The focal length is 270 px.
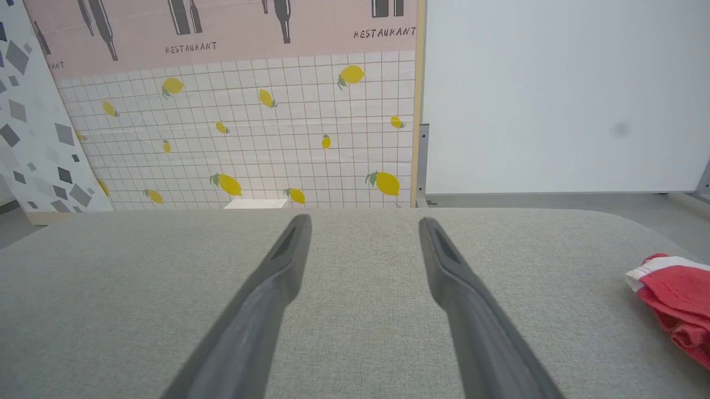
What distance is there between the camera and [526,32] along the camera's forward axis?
2.854ft

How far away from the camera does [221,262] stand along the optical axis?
0.337 m

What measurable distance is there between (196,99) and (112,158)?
478mm

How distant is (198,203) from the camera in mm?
1105

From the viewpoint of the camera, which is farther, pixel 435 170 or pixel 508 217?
pixel 435 170

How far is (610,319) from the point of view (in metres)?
0.232

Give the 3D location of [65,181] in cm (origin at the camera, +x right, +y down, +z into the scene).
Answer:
(-124.3, -7.5, 113.2)

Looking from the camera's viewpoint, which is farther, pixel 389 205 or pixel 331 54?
pixel 389 205

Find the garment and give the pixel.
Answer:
(674, 301)

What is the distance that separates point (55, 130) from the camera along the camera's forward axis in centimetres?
102.1

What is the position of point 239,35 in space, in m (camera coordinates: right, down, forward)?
(-0.344, -0.495, 0.816)

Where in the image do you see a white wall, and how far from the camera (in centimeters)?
(555,95), 93.8 centimeters

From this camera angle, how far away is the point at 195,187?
1073mm

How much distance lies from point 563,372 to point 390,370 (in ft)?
0.418

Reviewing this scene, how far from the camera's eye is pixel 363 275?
0.300 meters

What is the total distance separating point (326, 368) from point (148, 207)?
1.274 m

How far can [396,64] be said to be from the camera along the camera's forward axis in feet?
2.640

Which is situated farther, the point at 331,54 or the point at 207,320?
the point at 331,54

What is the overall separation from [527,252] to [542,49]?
0.898 meters
